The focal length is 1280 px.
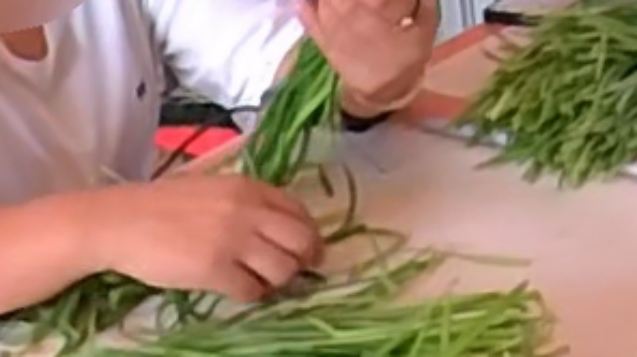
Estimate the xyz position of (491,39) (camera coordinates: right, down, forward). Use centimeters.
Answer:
(15.2, -12.2, 111.3)

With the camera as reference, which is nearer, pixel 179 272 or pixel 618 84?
pixel 179 272

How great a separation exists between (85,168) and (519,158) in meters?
0.378

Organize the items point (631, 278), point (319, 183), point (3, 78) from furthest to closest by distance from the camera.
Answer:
point (3, 78) → point (319, 183) → point (631, 278)

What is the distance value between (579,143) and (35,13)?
414mm

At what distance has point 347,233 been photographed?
821mm

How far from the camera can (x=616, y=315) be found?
69.3 centimetres

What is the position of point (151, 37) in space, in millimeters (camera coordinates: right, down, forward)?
(-141, -120, 1091)

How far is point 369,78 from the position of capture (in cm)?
80.6

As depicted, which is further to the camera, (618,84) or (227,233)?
(618,84)

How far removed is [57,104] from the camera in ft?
3.464

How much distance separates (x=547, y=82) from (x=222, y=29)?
12.49 inches

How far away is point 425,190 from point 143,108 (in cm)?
34.9

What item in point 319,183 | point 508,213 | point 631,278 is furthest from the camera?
point 319,183

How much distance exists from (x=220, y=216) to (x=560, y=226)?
21.2cm

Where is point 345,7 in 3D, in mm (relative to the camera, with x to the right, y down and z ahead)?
(16, -105, 778)

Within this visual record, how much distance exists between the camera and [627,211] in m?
0.796

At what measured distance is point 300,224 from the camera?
760 millimetres

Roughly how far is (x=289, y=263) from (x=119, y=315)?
0.381ft

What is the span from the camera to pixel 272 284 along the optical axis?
74.4 centimetres

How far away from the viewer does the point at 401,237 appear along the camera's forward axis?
0.809 metres

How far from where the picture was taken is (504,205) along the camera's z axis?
822 mm

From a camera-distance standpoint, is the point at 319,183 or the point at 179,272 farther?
the point at 319,183
